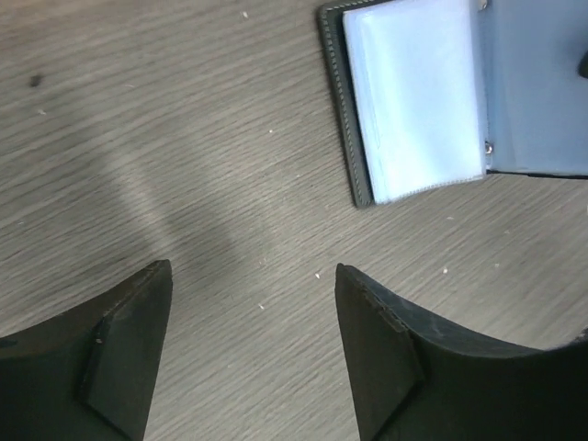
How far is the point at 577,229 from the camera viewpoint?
0.32 metres

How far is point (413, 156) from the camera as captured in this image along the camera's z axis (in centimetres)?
21.1

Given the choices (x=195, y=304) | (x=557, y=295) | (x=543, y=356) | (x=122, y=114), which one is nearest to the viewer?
(x=543, y=356)

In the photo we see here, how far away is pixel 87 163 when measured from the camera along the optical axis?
15.1 cm

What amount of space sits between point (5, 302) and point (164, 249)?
0.209ft

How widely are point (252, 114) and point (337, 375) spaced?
0.15 meters

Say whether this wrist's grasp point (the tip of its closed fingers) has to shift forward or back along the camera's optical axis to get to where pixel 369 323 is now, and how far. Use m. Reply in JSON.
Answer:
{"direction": "back", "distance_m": 0.042}

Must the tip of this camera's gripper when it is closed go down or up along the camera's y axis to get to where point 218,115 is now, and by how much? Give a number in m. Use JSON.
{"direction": "up", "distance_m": 0.066}

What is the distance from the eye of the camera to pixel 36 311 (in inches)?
5.82

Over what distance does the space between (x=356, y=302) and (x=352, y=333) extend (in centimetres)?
1.2

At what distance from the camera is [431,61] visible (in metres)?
0.20

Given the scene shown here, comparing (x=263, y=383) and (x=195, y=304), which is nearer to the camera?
(x=195, y=304)

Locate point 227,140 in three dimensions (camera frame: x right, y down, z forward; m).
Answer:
(-0.031, -0.037, 0.179)

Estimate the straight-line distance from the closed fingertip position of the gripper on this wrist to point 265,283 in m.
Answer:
0.05

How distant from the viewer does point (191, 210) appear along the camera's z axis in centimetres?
17.4

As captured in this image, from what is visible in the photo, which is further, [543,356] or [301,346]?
[301,346]

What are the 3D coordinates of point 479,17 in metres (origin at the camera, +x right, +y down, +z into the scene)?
(0.088, -0.097, 0.196)

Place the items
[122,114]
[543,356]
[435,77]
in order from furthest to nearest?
[435,77], [122,114], [543,356]

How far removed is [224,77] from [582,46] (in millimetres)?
148

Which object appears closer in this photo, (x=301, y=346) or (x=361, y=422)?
(x=361, y=422)

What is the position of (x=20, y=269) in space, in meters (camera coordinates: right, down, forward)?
(-0.105, 0.019, 0.143)

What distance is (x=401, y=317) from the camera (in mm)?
93

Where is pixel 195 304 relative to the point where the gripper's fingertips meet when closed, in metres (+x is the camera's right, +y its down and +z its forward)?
(-0.029, 0.020, 0.031)

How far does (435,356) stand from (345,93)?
0.536 feet

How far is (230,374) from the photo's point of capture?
0.19 metres

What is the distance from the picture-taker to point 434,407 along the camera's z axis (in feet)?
0.23

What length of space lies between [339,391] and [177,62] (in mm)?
191
